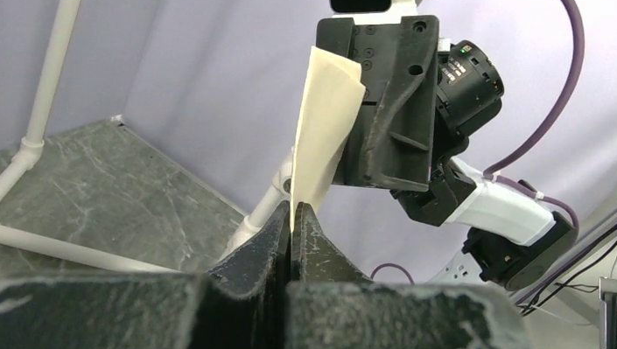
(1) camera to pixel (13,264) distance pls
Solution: 55.1 cm.
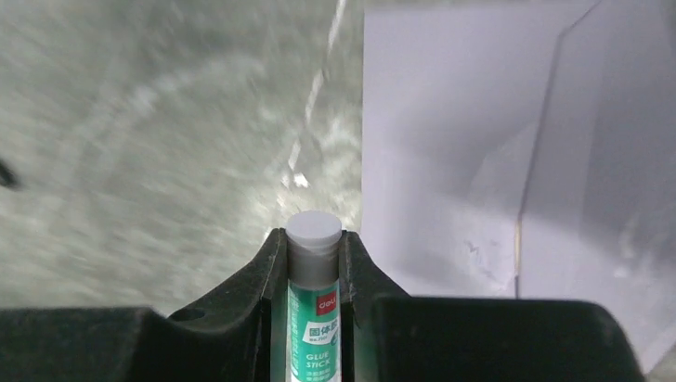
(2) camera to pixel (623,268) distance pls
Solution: 19.9 cm.
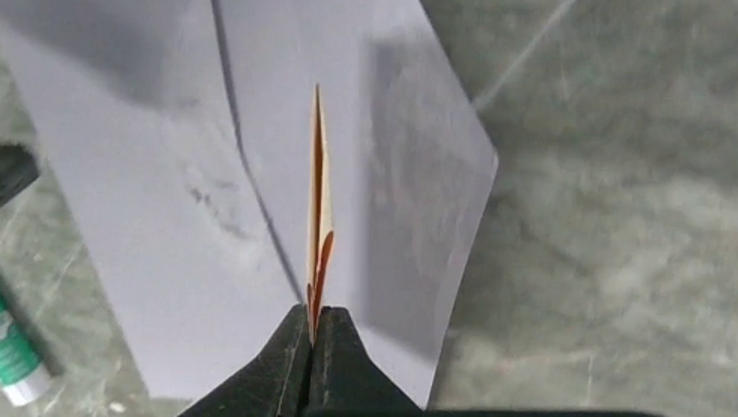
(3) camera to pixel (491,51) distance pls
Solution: 17.8 cm.
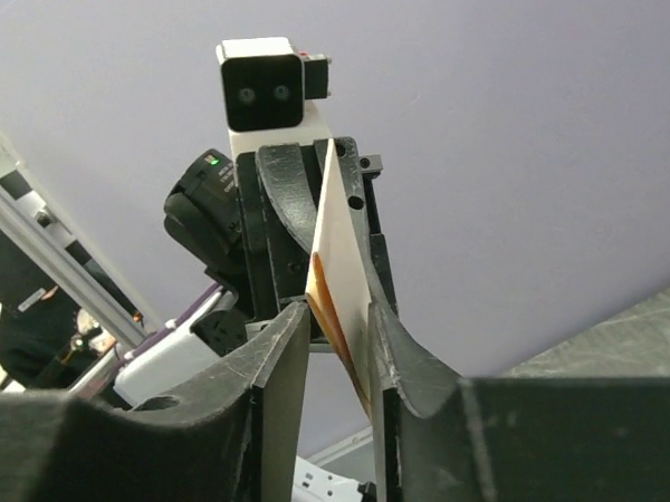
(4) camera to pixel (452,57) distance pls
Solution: 63.3 cm.
